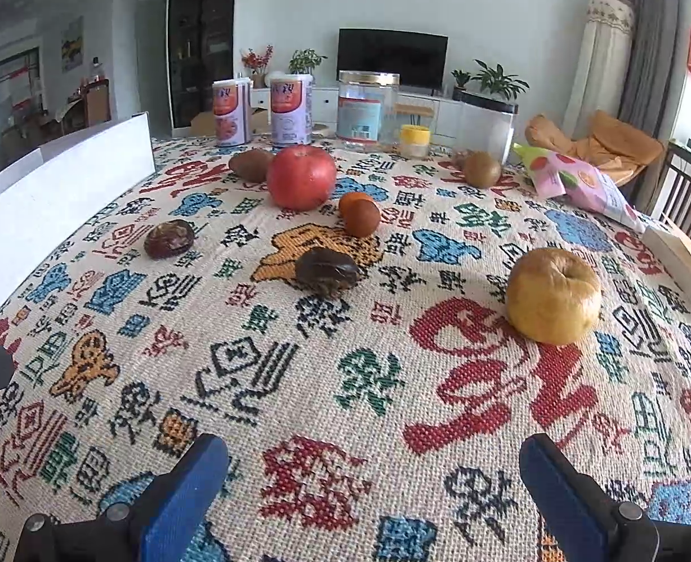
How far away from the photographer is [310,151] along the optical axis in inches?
12.35

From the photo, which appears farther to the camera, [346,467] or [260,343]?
[260,343]

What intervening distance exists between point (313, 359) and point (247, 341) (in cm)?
4.2

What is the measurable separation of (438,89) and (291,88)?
2.483 metres

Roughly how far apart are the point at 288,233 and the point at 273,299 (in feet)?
0.286

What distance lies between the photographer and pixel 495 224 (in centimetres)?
32.6

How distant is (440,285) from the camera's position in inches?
9.43

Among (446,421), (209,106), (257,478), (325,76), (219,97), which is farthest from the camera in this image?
(209,106)

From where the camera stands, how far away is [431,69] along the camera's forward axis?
2354 mm

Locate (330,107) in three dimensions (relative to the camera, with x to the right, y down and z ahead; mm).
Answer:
(-146, -1445, 2634)

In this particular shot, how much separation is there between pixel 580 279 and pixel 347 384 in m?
0.150

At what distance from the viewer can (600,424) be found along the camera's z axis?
5.65 inches

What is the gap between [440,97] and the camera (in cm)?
246.2

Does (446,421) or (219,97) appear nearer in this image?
(446,421)

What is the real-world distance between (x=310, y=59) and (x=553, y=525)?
3.171 metres

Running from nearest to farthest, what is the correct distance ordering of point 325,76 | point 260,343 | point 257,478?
point 257,478, point 260,343, point 325,76

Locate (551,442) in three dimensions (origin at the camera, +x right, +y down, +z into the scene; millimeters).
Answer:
(61, 46, 82)

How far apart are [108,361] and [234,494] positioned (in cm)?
12.3

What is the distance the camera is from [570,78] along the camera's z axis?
200.5cm

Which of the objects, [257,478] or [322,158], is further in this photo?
[322,158]

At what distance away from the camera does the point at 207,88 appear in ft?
9.159

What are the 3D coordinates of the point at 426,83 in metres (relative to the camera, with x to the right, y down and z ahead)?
(0.602, -1.619, 2.432)

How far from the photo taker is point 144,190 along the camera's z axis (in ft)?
1.333
